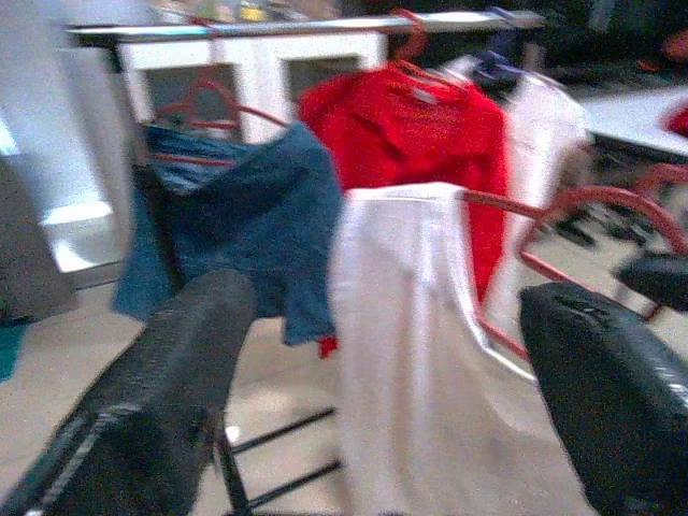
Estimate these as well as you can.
The straight-line distance between the surface at (x=536, y=290) and the surface at (x=208, y=139) is 63 cm.
The surface at (x=536, y=290) lies at roughly 10 cm from the camera.
The surface at (x=583, y=392) lies at a distance from the surface at (x=626, y=444) of about 1 cm.
The depth of the surface at (x=283, y=500) exceeds that of the surface at (x=208, y=139) by 26 cm.
The surface at (x=180, y=328) is at a depth of 7 cm.
The camera is separated from the surface at (x=583, y=392) by 8 cm.
